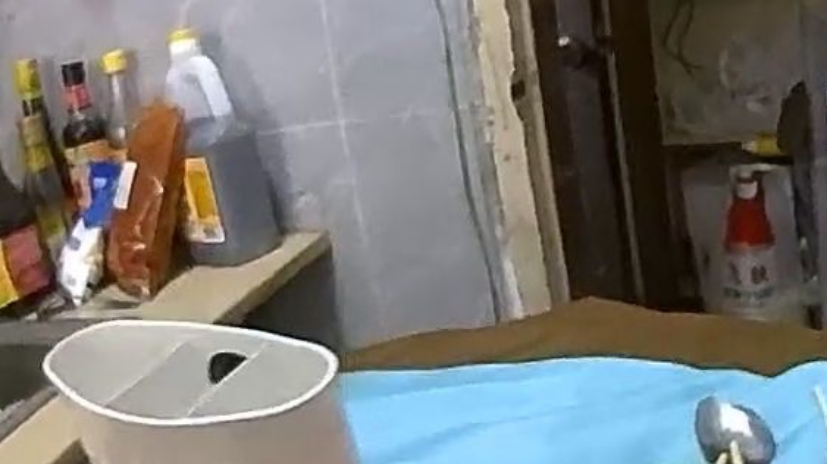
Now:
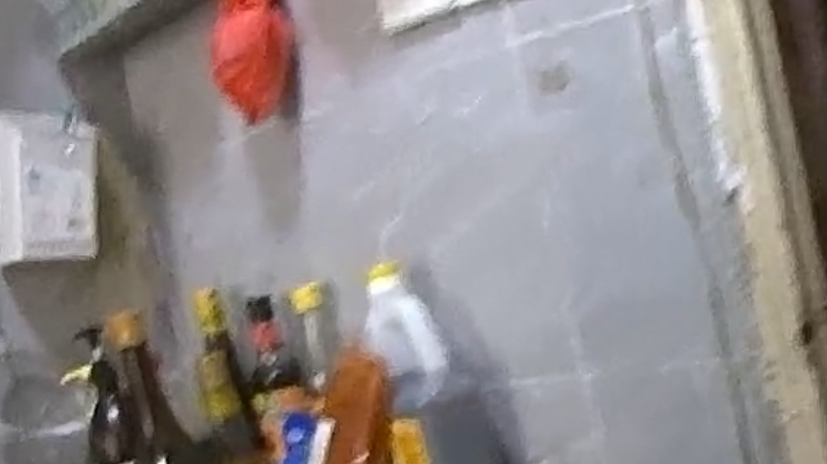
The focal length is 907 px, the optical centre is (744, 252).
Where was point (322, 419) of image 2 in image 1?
[126, 163]
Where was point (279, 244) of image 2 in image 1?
[93, 16]
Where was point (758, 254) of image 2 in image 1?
[484, 24]
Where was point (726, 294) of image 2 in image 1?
[456, 54]
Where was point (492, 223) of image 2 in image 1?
out of view
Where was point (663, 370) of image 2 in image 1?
[403, 116]
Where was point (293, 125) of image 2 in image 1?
out of view
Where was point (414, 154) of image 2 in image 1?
out of view
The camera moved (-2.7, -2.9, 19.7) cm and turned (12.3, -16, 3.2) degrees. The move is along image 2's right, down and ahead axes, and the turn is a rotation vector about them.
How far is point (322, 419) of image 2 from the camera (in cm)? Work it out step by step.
Match in image 1: (126, 163)
Lens distortion: too large to triangulate
Depth ≈ 75.8 cm
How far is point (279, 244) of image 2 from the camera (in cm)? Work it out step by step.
Match in image 1: (93, 16)
Lens distortion: too large to triangulate
Depth ≈ 88.3 cm
